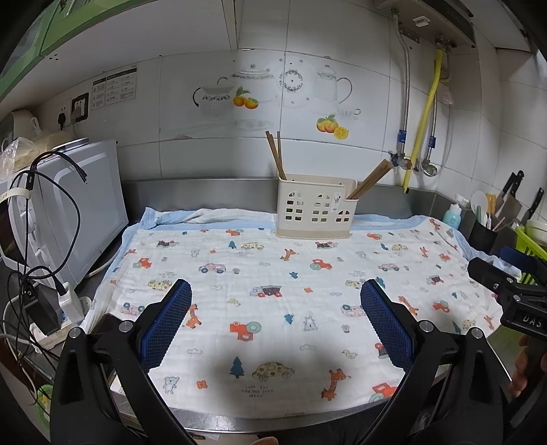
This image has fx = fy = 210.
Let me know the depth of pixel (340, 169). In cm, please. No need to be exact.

That's 59 cm.

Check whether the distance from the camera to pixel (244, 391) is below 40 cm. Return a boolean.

true

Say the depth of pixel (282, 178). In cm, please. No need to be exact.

The depth is 47 cm.

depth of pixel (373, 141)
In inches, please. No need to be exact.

The camera is 22 in from pixel (373, 141).

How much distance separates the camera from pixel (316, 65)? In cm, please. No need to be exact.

It's about 44 cm away.

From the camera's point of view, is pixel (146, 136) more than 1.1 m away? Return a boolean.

false

